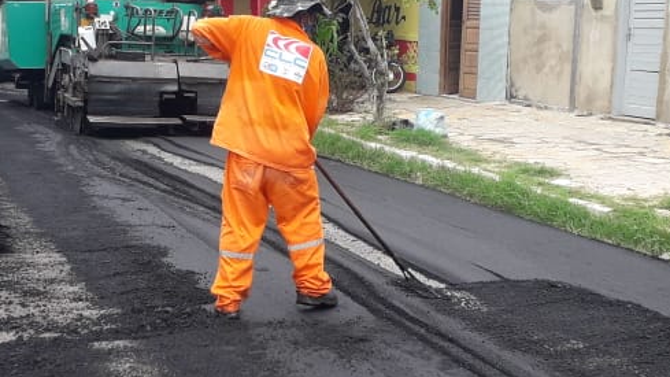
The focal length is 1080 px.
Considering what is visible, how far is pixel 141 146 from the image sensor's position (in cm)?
1112

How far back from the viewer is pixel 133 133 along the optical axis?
39.3 feet

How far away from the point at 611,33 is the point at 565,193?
229 inches

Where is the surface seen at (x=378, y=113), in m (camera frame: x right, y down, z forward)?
(0.50, -0.87, 12.65)

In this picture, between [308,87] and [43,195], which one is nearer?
[308,87]

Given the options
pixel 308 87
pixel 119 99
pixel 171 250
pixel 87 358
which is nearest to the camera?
pixel 87 358

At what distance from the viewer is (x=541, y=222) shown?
7.68 metres

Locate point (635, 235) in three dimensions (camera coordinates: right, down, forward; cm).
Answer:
(191, 30, 707)

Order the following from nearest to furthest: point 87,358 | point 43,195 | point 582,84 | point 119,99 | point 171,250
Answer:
point 87,358, point 171,250, point 43,195, point 119,99, point 582,84

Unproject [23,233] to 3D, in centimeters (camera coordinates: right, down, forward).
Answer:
(-197, 29, 673)

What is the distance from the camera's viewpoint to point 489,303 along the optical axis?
5454 mm

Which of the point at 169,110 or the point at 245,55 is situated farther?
the point at 169,110

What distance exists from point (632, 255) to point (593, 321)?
1.65 meters

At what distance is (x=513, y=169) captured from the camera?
962 cm

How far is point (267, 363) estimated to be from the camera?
4459mm

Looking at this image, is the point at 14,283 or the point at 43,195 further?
the point at 43,195

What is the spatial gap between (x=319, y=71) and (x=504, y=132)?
24.5ft

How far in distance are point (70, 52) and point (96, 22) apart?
36.7 inches

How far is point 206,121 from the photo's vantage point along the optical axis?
39.4 feet

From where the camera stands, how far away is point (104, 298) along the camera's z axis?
5.31 meters

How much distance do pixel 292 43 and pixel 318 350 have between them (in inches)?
58.0

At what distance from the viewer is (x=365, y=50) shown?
16823 mm

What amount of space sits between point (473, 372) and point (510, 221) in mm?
3372
